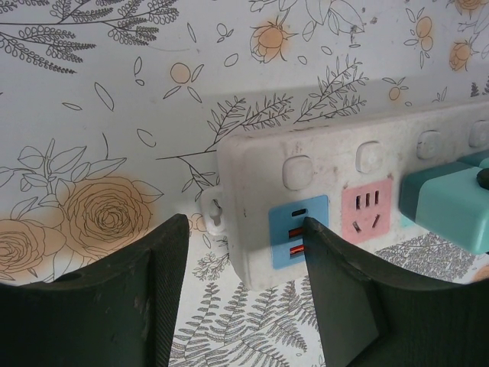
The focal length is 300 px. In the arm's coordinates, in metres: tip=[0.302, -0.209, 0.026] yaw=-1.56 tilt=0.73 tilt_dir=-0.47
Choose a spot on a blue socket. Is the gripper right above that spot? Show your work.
Blue socket: at (294, 229)
Spot straight below the gripper: (244, 221)
Error right in the picture ≈ 0.022 m
Error up in the picture ≈ -0.003 m
Picture right, in the arm's axes = (cos(yaw), sin(yaw)) = (cos(-1.56), sin(-1.56)) = (0.011, -1.000)
Picture up, in the arm's axes = (-sin(yaw), cos(yaw)) = (1.000, 0.011)
Move = error right * picture right + error up * picture up = 0.022 * (0.011, -1.000) + (-0.003) * (1.000, 0.011) = (-0.003, -0.022) m
Goal = tip + move = (0.302, -0.209) + (-0.003, -0.022) = (0.299, -0.231) m
Distance to move = sqrt((-0.003)^2 + (-0.022)^2) = 0.022 m
Lined up (within 0.02 m)? 0.022 >= 0.02, so no
